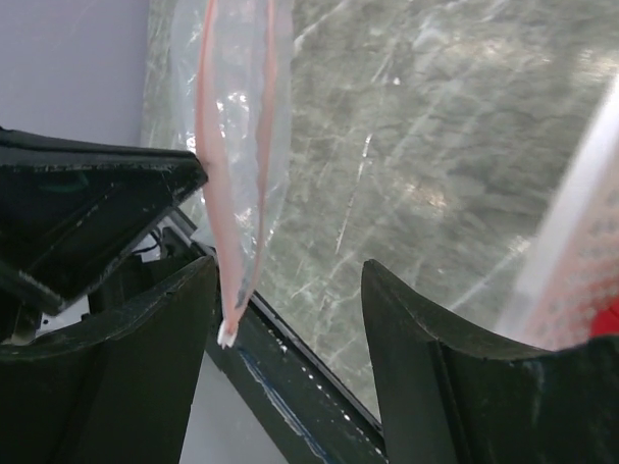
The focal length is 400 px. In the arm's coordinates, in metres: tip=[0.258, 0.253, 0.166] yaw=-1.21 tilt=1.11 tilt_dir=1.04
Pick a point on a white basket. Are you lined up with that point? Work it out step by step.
White basket: at (568, 279)
Spot straight below the gripper: (491, 230)
Error right in the image ≈ 0.067 m
Error up in the image ≈ -0.005 m
Image right, in the arm's axes = (cos(yaw), sin(yaw)) = (cos(-1.21), sin(-1.21)) = (0.353, -0.936)
Image up, in the arm's axes = (-sin(yaw), cos(yaw)) = (0.936, 0.353)
Move = error right * image right + error up * image up = 0.067 * (0.353, -0.936) + (-0.005) * (0.936, 0.353) = (0.019, -0.064) m
Goal = tip + move = (0.258, 0.253) + (0.019, -0.064) = (0.277, 0.189) m
Distance to move = sqrt(0.019^2 + (-0.064)^2) = 0.067 m
Lined up (within 0.02 m)? 0.067 >= 0.02, so no
